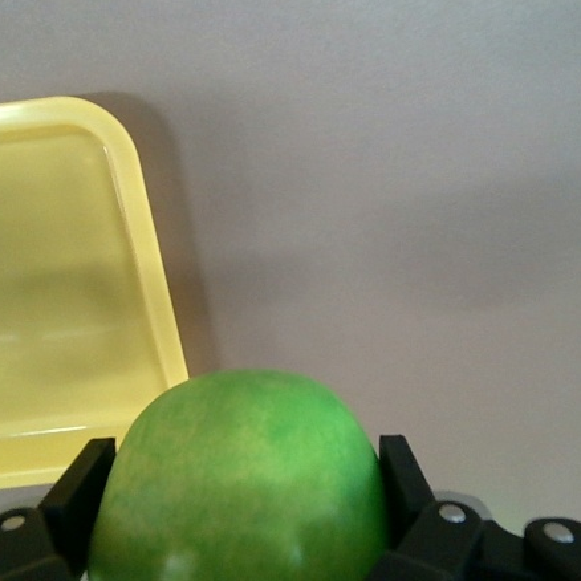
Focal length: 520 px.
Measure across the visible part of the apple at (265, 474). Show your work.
True size ≈ 6.8 cm
Edges: (110, 474), (380, 474)
Size in pixels = 380 - 110 = 270 px
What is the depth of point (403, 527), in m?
0.119
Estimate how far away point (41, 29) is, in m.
0.279
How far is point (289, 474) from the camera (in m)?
0.115
